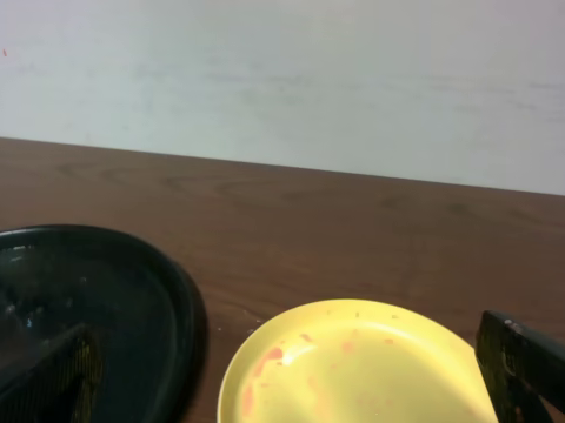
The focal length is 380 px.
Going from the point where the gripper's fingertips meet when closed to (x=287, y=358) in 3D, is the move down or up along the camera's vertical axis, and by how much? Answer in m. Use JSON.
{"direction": "down", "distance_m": 0.080}

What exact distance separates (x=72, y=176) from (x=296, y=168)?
0.364m

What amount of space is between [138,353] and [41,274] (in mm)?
164

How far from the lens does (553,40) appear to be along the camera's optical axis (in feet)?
1.582

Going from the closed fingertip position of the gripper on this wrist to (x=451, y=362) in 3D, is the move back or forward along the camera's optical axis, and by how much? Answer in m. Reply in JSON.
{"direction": "forward", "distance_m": 0.189}

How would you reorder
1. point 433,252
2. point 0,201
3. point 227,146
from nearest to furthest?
point 433,252, point 0,201, point 227,146

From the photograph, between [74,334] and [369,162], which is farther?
[369,162]

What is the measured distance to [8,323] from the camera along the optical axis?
1.074 ft

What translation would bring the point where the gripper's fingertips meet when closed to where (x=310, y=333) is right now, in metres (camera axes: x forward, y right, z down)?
(0.219, 0.024, 0.065)

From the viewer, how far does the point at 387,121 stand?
1.897 feet

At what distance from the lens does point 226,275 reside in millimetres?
396

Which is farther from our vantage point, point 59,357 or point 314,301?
point 314,301

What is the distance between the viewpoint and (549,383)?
71mm

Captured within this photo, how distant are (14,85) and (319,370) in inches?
30.33

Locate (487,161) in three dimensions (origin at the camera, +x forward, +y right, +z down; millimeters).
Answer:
(568, 305, -74)

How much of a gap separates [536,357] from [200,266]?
0.362 metres

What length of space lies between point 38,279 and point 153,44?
0.412 m

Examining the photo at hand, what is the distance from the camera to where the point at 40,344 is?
308 millimetres

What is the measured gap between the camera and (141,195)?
0.550 meters

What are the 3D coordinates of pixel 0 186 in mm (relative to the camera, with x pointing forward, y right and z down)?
(577, -435, -39)

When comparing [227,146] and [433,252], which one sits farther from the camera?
[227,146]

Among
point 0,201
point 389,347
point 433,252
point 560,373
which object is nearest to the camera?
point 560,373

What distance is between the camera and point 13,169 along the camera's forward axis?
2.075 ft

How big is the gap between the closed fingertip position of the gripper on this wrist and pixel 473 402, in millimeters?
232

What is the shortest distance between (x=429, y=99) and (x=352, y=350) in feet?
1.311

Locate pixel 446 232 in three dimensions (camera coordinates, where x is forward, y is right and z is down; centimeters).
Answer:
(47.1, 20.1, 2.5)

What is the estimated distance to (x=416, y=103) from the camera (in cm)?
55.7
